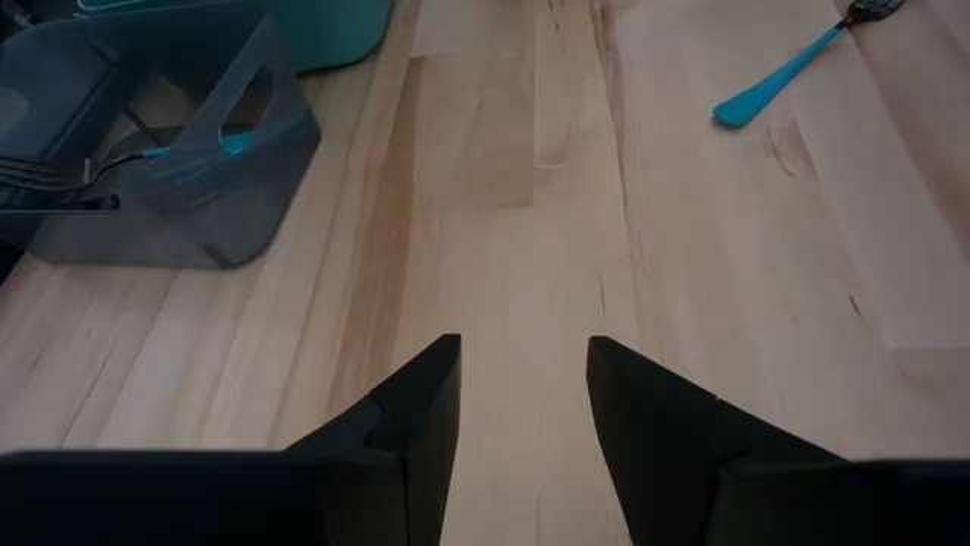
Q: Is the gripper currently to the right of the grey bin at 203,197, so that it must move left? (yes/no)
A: Yes.
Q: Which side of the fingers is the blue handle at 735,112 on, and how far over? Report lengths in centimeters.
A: right 12.4
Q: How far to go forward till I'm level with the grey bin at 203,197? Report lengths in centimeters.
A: 14.1
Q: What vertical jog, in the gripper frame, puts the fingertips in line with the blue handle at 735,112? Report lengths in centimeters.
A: up 4.9
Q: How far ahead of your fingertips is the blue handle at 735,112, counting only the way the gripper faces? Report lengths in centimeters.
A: 18.4
